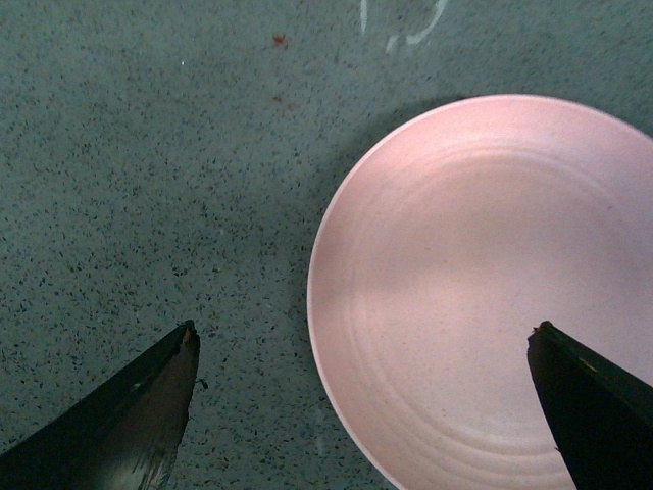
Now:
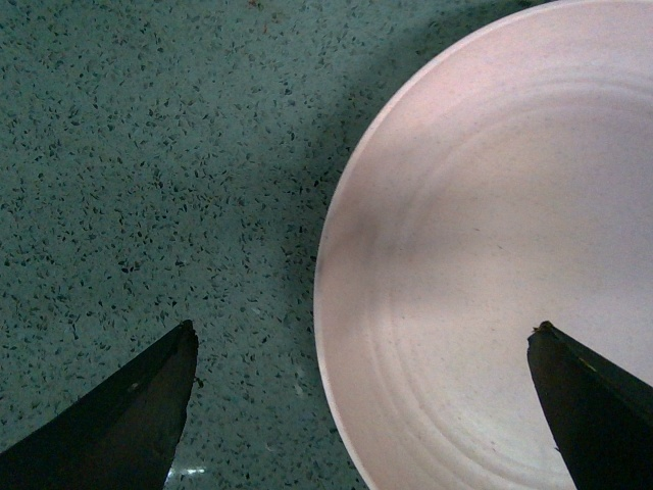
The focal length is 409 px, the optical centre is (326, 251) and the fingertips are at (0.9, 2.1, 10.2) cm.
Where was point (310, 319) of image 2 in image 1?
[306, 311]
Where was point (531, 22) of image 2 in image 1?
[461, 109]
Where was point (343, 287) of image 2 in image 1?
[329, 285]
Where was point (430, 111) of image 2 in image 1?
[392, 167]
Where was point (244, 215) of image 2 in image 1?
[263, 238]
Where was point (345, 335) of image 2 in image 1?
[330, 320]
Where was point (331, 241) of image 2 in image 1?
[320, 251]
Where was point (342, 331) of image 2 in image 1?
[328, 316]
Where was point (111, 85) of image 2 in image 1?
[178, 149]
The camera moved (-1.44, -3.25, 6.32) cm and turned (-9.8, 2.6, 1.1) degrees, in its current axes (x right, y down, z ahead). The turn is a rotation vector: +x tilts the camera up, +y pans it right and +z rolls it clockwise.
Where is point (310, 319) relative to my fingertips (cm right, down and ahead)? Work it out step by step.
Match in image 1: (306, 311)
Lens distortion: small
With the camera's turn undone = (306, 311) rotated by (9.8, -2.6, -1.1) degrees = (288, 241)
Parallax in y = 241 - 319 = -78 px
Pixels from centre = 241 - 251 = -10 px
Depth = (focal length * move down - pixels from centre * move ahead) / parallax = (409 * (-3.25) - (-10) * 6.32) / (-78) = (-1329.25 - (-63.2)) / (-78) = -1266.05 / (-78) = 16.2 cm
Right of the camera = (x - centre x) * depth / focal length = (310 - 326) * 16.2 / 409 = -0.6 cm
Down from the camera = (y - centre y) * depth / focal length = (319 - 251) * 16.2 / 409 = 2.7 cm
Offset = (right, down, depth) - fingertips = (-0.6, 2.7, 16.2) - (0.9, 2.1, 10.2) = (-1.5, 0.6, 6.0) cm
Would closing now pinch that exact spot? no
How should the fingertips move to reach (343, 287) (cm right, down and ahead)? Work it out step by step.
Match in image 1: (329, 285)
Lens distortion: small
With the camera's turn undone = (329, 285) rotated by (9.8, -2.6, -1.1) degrees = (310, 215)
Parallax in y = 215 - 287 = -72 px
Pixels from centre = 215 - 251 = -36 px
Depth = (focal length * move down - pixels from centre * move ahead) / parallax = (409 * (-3.25) - (-36) * 6.32) / (-72) = (-1329.25 - (-227.52)) / (-72) = -1101.73 / (-72) = 15.3 cm
Right of the camera = (x - centre x) * depth / focal length = (343 - 326) * 15.3 / 409 = 0.6 cm
Down from the camera = (y - centre y) * depth / focal length = (287 - 251) * 15.3 / 409 = 1.3 cm
Offset = (right, down, depth) - fingertips = (0.6, 1.3, 15.3) - (0.9, 2.1, 10.2) = (-0.3, -0.8, 5.1) cm
Would closing now pinch that exact spot? no
